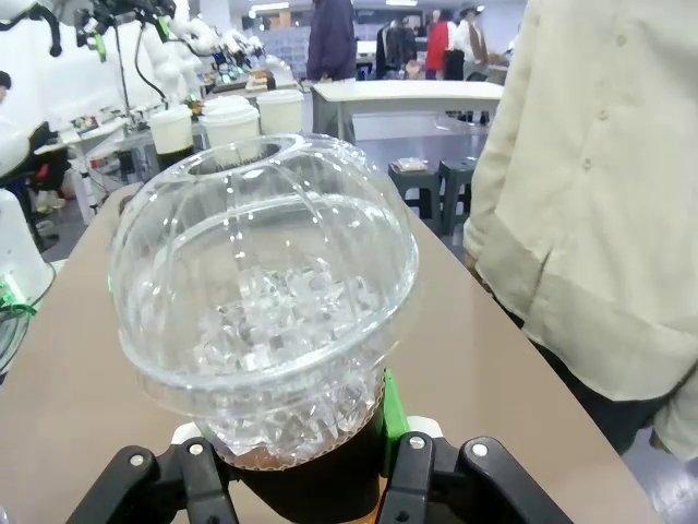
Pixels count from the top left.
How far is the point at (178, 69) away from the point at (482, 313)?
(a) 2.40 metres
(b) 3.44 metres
a
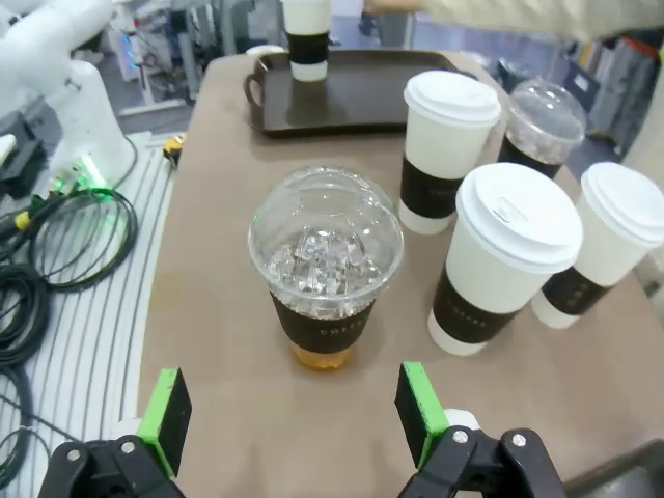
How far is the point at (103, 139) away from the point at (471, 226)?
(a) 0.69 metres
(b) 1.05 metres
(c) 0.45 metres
a
